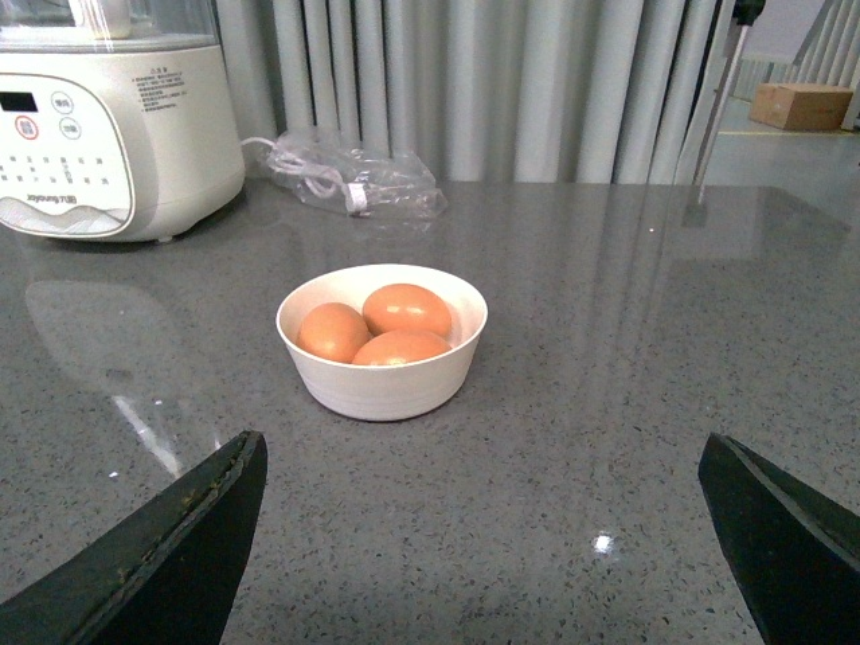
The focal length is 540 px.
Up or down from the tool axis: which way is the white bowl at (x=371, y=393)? Down.
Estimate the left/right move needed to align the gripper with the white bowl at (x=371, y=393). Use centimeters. Left 3.8cm.
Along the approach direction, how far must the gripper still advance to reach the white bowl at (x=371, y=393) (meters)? 0.141m.
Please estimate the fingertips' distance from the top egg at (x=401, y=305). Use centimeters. 22.8cm.
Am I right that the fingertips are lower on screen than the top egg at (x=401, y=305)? Yes.
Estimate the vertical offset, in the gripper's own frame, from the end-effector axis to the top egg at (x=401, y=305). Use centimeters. Down 8.0cm.
